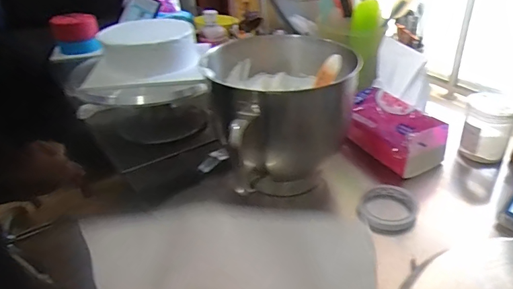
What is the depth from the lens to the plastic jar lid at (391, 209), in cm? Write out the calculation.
Edges: (356, 209), (418, 209)
Actual span across the line of sight ≈ 9.8 cm
Span in the image = 418 − 356 = 62 px
Focal length ≈ 400 px
Distance from the camera = focal length × actual span / span in the image = 400 × 9.8 / 62 = 63.2 cm
